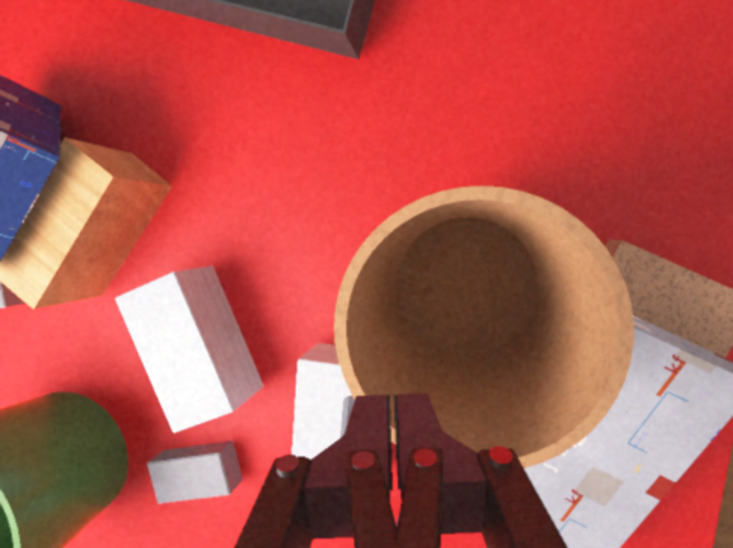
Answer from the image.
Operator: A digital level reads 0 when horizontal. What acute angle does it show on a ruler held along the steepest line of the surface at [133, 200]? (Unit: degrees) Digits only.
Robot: 90
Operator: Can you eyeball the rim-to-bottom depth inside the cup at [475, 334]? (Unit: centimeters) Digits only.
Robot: 11.9
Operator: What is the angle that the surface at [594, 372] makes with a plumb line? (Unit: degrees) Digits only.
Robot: 1
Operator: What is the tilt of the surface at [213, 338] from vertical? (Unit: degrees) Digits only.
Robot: 0
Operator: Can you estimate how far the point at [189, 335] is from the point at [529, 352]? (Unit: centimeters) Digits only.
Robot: 19.4
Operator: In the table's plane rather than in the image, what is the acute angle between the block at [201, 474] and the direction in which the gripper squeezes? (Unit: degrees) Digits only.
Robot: 10
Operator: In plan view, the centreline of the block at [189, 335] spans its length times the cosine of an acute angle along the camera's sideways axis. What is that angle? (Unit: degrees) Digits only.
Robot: 67
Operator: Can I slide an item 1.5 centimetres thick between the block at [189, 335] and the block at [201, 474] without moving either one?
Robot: Yes
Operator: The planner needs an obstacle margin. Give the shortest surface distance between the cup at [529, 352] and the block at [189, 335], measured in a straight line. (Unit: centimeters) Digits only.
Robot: 10.5
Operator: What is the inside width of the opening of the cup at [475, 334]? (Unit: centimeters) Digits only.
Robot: 9.0
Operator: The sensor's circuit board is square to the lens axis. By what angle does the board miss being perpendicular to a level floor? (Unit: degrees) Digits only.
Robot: 77
